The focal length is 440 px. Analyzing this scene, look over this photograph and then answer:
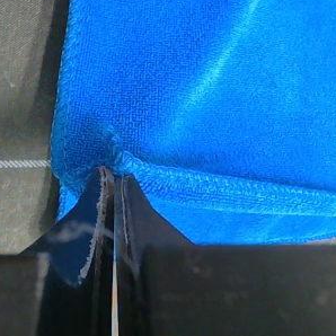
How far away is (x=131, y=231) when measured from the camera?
0.306 ft

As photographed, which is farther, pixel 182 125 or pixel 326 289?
pixel 182 125

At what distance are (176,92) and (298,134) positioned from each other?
84mm

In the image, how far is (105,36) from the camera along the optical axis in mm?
174

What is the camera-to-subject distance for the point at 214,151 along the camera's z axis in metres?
0.21

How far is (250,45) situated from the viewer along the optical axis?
0.22 m

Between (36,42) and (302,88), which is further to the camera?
(302,88)

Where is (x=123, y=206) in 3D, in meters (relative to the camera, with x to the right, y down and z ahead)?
(-0.011, 0.009, 0.110)

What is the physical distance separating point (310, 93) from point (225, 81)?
0.06 meters

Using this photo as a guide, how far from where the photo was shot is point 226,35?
203 mm

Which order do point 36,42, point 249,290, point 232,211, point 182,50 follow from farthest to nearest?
point 232,211, point 182,50, point 36,42, point 249,290

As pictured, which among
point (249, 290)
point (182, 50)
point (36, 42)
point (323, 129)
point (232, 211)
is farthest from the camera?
point (323, 129)

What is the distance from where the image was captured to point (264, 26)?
22.0cm

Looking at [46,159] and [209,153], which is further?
[209,153]

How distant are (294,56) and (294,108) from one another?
1.10 inches

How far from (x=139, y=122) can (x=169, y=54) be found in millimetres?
33

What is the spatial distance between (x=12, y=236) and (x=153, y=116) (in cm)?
7.7

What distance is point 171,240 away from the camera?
0.290ft

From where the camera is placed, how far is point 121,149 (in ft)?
0.58

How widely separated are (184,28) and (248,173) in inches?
3.05

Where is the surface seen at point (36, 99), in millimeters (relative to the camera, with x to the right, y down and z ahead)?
(-53, -27, 172)

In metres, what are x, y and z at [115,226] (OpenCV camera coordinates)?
(-0.012, 0.013, 0.098)

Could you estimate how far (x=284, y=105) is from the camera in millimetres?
237
